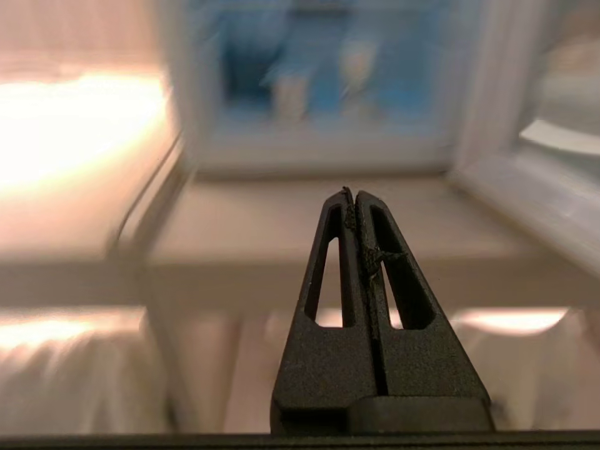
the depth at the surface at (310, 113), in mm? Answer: Approx. 564 mm.
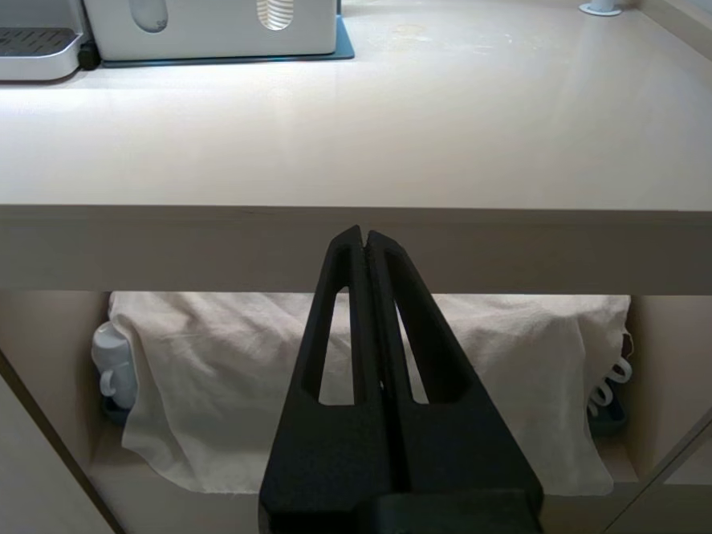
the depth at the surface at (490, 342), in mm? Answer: Approx. 725 mm.
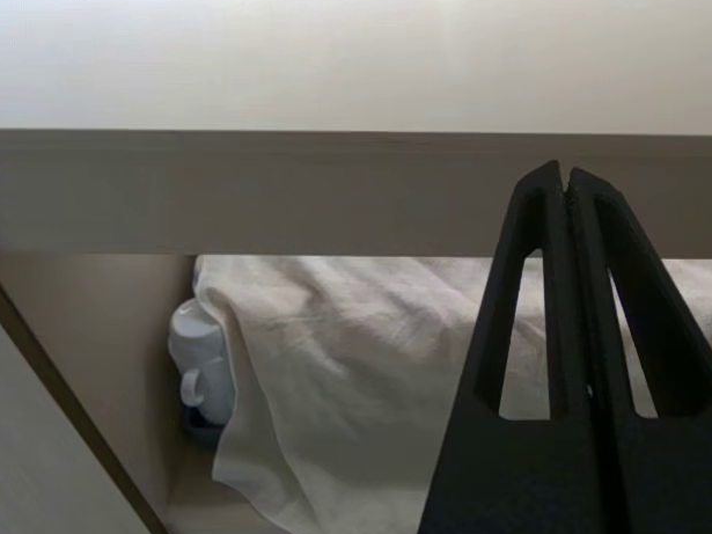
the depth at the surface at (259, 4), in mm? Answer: Approx. 525 mm.
